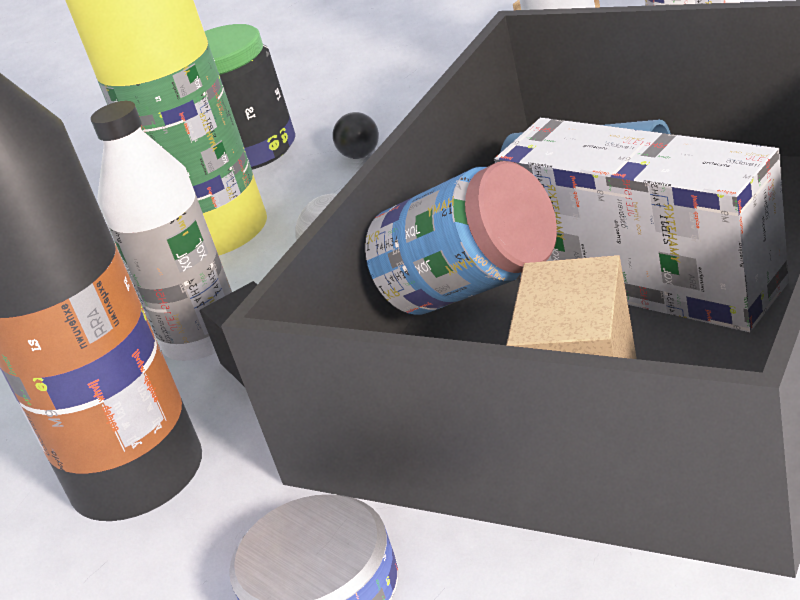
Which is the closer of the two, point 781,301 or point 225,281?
point 781,301

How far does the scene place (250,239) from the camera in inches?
39.66

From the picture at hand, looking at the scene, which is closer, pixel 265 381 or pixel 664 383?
pixel 664 383

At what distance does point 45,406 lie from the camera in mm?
714

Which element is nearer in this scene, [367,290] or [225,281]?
[367,290]

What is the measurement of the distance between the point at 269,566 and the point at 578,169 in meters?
0.307

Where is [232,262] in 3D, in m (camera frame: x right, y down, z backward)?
(-0.131, -0.029, -0.985)

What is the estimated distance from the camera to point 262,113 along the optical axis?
3.558ft

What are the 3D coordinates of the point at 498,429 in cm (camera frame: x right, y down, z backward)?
(5.0, 6.6, -63.8)

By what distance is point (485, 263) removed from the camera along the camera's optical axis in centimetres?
72.6

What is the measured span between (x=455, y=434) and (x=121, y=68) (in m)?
0.418

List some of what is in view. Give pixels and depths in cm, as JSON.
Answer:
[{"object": "ball", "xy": [355, 135], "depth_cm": 105.3}, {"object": "bottle", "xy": [158, 232], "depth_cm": 82.8}]

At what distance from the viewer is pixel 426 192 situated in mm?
761

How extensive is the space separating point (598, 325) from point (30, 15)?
120.2 centimetres

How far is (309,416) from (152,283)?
20.5 cm

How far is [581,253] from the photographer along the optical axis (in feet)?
2.663

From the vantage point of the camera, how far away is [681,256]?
2.493 feet

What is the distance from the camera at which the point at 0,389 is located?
0.913m
